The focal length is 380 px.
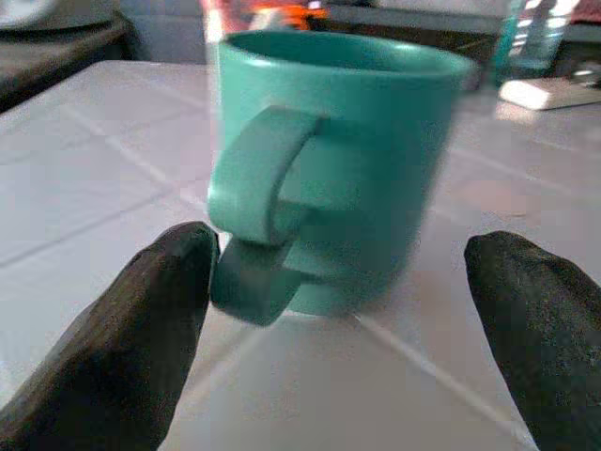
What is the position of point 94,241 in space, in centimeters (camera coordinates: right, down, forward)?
(-9.5, 1.0, 17.6)

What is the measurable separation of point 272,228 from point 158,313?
0.028 m

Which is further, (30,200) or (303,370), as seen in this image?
(30,200)

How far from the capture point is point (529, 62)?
0.509 metres

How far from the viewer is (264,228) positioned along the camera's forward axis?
0.256 ft

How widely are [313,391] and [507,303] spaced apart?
6.6 cm

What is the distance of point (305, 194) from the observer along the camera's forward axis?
4.07 inches

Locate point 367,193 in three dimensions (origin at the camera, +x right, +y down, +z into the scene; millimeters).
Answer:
(19, -7, 106)

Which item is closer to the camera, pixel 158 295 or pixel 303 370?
pixel 158 295

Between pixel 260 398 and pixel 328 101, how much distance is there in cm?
8.8

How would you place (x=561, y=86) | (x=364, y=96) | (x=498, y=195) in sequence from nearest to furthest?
1. (x=364, y=96)
2. (x=498, y=195)
3. (x=561, y=86)

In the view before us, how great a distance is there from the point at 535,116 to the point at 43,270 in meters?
0.470

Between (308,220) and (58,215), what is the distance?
15.0 centimetres

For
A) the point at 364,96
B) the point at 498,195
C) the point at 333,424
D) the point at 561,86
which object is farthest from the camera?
the point at 561,86

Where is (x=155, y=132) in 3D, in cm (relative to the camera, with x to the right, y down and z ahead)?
(-11.4, -6.9, 29.9)

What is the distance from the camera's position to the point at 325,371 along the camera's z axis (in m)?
0.125

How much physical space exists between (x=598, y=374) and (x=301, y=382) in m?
0.082

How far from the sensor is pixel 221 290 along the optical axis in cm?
8.6

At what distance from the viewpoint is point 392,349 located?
13.4cm

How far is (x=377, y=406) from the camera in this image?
11.5 centimetres

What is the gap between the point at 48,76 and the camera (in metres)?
0.466

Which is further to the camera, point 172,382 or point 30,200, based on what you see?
point 30,200

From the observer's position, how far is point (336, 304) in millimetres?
137
